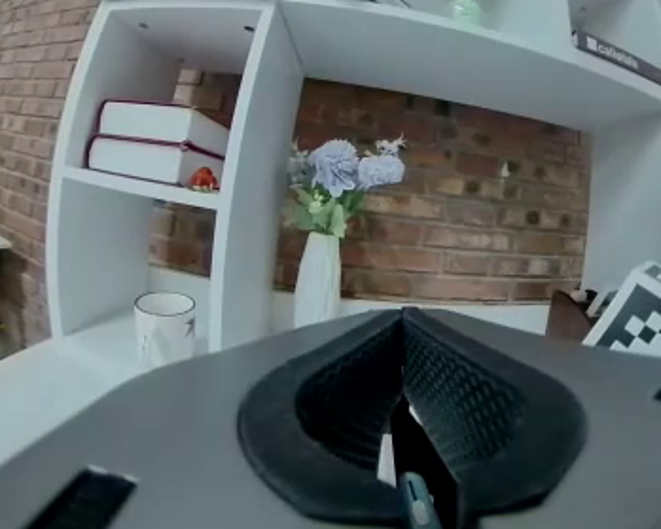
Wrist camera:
point-to-point distance the surface at (512, 319)–the surface at (457, 63): 53.2 cm
nearest to cam (the surface at (533, 6)|the surface at (309, 116)): The surface at (533, 6)
the surface at (273, 294) → the surface at (533, 6) length: 70.8 cm
